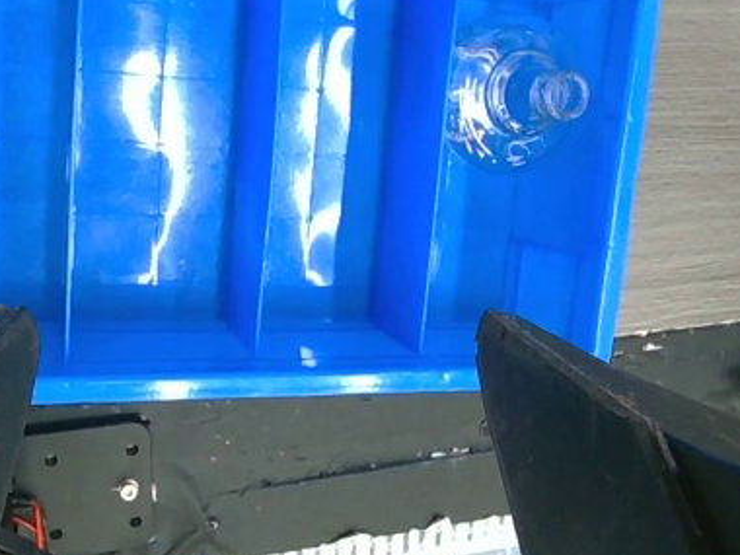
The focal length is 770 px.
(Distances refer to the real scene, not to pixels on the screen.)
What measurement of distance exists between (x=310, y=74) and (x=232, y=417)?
0.19m

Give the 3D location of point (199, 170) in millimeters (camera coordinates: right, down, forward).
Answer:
(-85, -53, 372)

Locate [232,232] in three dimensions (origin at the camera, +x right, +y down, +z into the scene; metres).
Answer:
(-0.070, -0.023, 0.381)

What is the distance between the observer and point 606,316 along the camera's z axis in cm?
38.4

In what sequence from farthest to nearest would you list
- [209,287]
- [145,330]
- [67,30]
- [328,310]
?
[328,310] > [209,287] > [145,330] > [67,30]

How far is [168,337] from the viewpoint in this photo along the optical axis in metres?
0.35

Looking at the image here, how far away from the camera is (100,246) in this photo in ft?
1.18

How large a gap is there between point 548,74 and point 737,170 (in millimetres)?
226

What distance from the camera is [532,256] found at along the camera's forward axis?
429 millimetres

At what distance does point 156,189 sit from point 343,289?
11.4 cm

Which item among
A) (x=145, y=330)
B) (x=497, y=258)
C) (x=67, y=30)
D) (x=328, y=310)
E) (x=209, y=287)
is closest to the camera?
(x=67, y=30)

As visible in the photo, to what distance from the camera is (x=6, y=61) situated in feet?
1.06

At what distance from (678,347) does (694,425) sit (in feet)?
1.52

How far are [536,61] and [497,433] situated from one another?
0.832 ft

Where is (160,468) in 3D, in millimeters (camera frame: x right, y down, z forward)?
(-111, 101, 399)

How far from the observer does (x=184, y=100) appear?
14.23 inches

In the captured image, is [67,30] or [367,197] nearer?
[67,30]

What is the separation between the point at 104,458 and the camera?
15.14 inches

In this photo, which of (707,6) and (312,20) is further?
(707,6)

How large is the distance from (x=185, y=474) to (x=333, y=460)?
85mm

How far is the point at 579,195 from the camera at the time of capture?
39.3 cm

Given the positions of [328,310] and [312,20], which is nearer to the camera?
[312,20]

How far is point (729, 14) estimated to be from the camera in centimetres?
48.3
